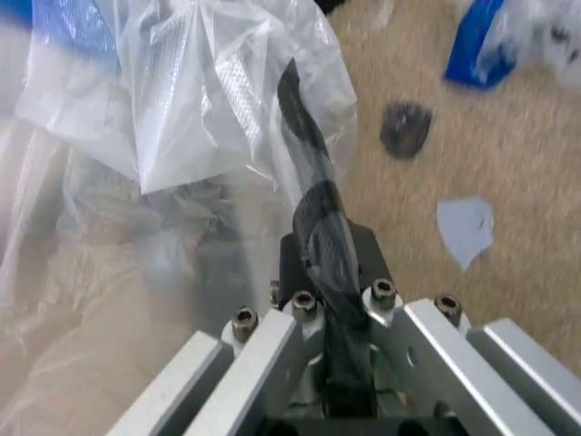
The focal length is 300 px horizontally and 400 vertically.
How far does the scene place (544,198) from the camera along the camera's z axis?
0.300 meters

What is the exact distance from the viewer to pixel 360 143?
38.7 cm

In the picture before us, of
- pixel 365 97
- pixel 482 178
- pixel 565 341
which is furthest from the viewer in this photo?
pixel 365 97

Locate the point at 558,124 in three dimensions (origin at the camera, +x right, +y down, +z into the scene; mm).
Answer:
(283, -76, 311)

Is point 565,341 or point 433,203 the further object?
point 433,203

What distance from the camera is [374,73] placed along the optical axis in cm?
40.6

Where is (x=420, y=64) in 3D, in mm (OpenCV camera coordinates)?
(171, -154, 386)

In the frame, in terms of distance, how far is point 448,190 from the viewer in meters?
0.335

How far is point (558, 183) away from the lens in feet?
0.978

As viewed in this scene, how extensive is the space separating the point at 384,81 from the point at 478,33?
0.111 metres

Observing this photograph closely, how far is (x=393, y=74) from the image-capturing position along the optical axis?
1.298ft

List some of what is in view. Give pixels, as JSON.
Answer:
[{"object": "garbage bag", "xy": [209, 109]}]

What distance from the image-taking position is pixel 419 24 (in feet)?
1.313

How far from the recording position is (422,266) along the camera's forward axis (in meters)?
0.324

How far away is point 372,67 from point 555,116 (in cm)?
20.8

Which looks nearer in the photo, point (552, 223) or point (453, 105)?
point (552, 223)

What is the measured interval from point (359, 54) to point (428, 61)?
0.301 feet

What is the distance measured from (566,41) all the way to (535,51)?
0.026m
